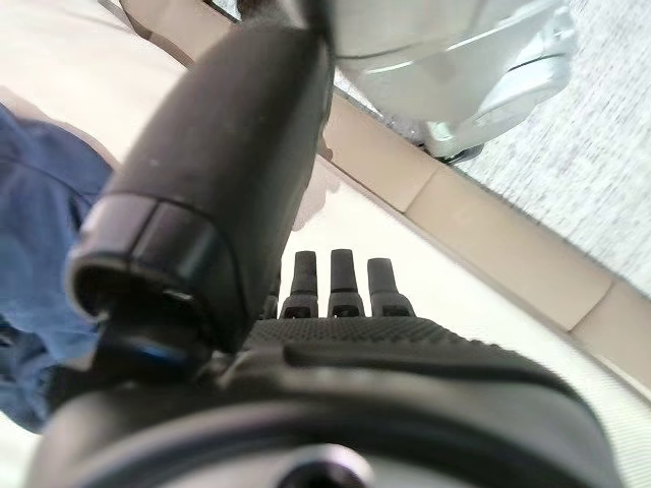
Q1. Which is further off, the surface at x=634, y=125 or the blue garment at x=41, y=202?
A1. the surface at x=634, y=125

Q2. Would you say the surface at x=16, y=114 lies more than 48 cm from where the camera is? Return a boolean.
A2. false

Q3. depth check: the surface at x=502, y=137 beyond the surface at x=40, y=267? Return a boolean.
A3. true

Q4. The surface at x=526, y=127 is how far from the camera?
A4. 49.9 cm

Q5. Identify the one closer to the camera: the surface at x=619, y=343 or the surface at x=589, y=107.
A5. the surface at x=619, y=343

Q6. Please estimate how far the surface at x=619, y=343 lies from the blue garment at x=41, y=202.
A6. 57.0 cm

